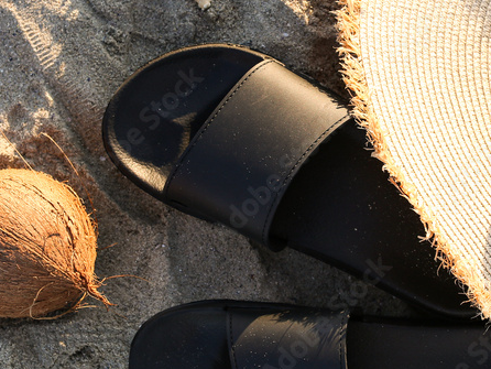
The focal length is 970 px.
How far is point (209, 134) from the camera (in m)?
0.612
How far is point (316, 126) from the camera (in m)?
0.609
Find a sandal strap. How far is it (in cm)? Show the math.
Pixel: (253, 150)
Opposite edges: (203, 216), (308, 82)
Span in pixels = sqrt((308 - 203)**2 + (216 - 82)**2) = 170 px
Actual span ~ 10.8 cm
Depth = focal length * actual span / span in pixels = 970 * 10.8 / 170 = 61.6 cm
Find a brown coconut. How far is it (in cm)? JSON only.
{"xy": [15, 246], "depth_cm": 56.8}
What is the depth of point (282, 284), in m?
0.659
